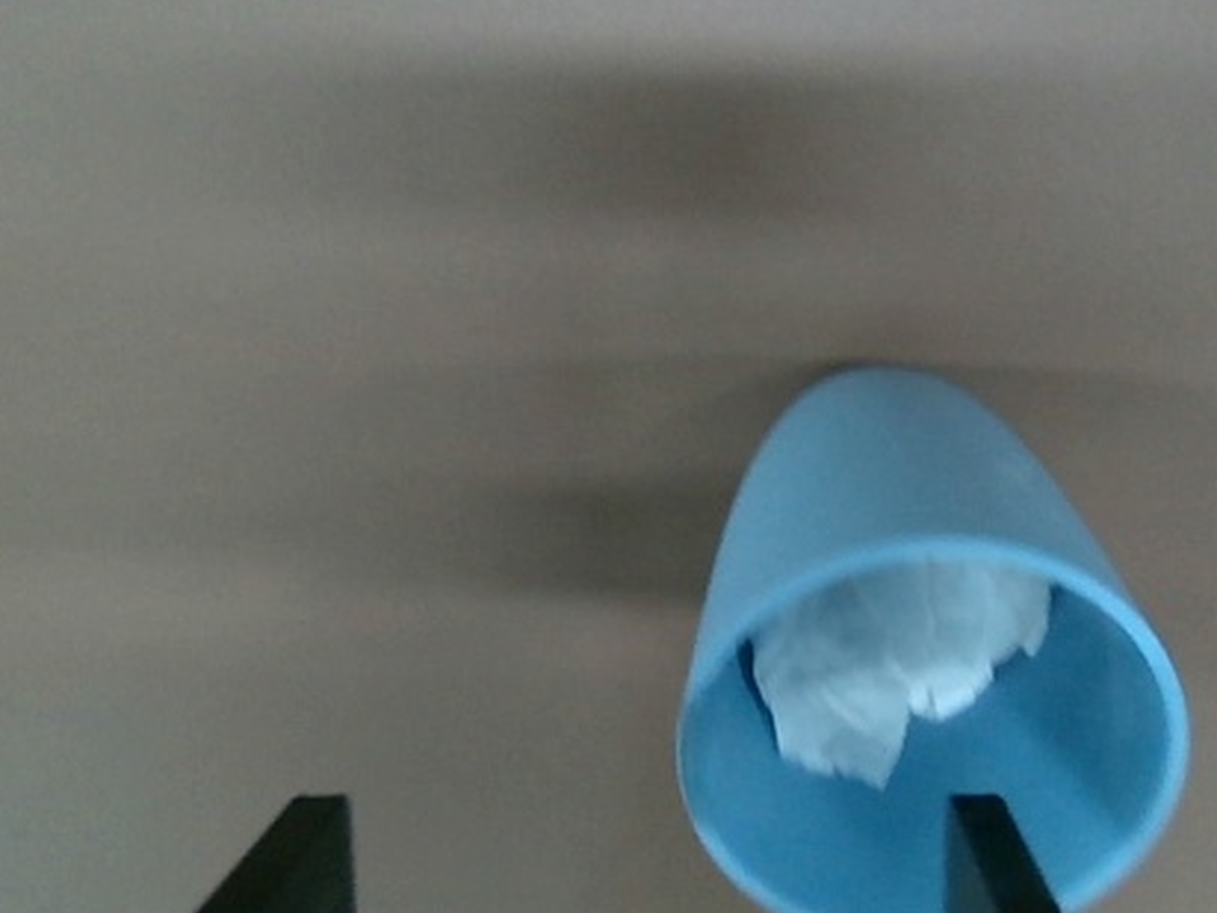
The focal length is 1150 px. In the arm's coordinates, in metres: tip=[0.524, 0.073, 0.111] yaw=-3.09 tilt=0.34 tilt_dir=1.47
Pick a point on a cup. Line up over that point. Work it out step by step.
Cup: pixel (890, 480)
Spot straight below the gripper: (701, 453)
Error right in the image ~ 0.038 m
Error up in the image ~ 0.032 m (as if seen from straight overhead; perspective puts the point's pixel below the landing spot)
Image right, in the arm's axes = (cos(yaw), sin(yaw)) = (cos(-3.09), sin(-3.09)) = (-0.999, -0.052)
Image up, in the arm's axes = (-sin(yaw), cos(yaw)) = (0.052, -0.999)
Move = error right * image right + error up * image up = 0.038 * (-0.999, -0.052) + 0.032 * (0.052, -0.999) = (-0.036, -0.034) m
Target = tip + move = (0.524, 0.073) + (-0.036, -0.034) = (0.488, 0.039) m
Distance to move = sqrt((-0.036)**2 + (-0.034)**2) = 0.050 m
Lined up to begin with (within 0.02 m)? 0.050 >= 0.02, so no
